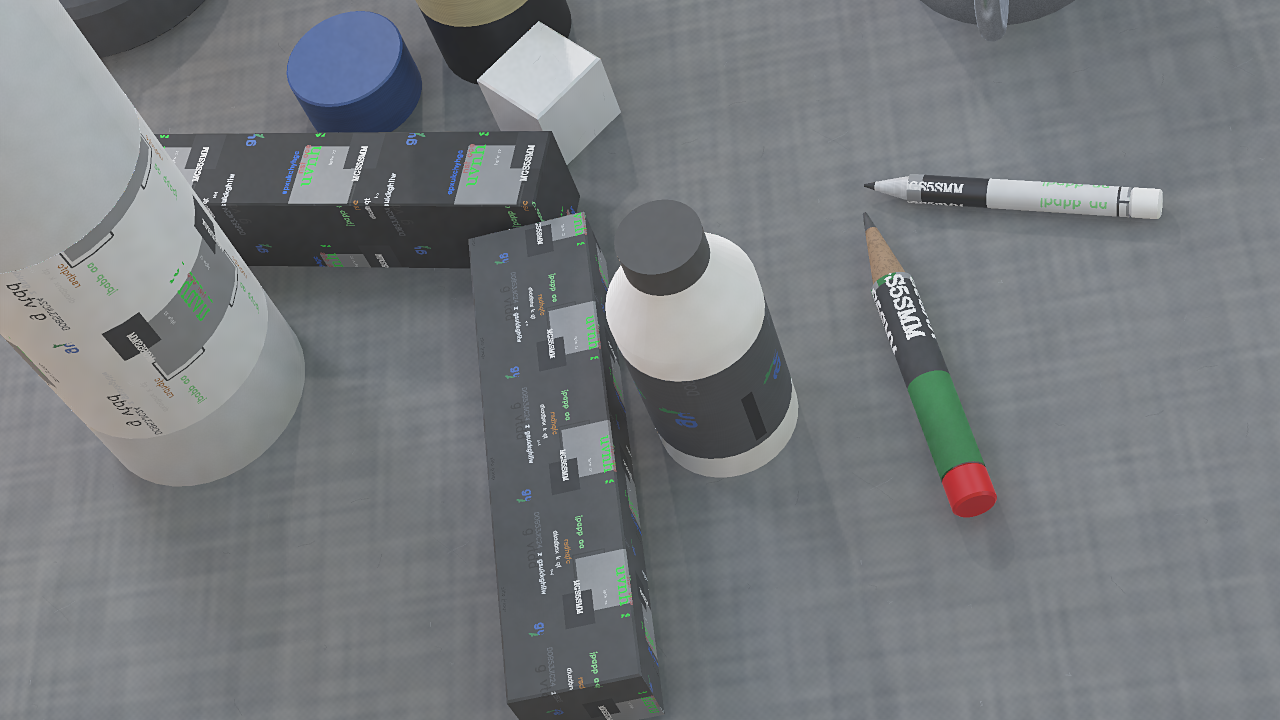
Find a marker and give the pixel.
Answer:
[1025,195]

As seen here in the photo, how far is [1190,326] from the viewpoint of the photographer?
0.735 m

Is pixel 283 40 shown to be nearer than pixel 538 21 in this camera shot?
No

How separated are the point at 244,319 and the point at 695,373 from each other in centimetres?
18.8

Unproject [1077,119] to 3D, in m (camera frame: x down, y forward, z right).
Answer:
(-0.095, 0.794, 0.174)

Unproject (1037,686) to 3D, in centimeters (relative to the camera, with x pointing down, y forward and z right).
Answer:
(11.1, 67.7, 13.5)

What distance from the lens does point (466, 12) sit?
0.834m

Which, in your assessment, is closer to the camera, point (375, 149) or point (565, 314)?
point (565, 314)

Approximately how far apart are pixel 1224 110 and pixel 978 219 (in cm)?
10.5

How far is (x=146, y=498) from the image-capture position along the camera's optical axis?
0.803 m

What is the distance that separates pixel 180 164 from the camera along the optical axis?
2.723 feet

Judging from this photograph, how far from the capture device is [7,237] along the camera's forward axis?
658 millimetres

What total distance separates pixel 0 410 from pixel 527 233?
0.805 ft

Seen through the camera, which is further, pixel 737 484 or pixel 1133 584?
pixel 737 484

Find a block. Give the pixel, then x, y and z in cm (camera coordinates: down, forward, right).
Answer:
(550,90), at (-11.0, 81.6, -3.7)

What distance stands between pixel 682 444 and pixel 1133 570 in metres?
0.166

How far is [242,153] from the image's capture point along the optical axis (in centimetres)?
82.5

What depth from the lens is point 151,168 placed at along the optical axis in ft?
2.281

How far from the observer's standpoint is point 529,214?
782 millimetres
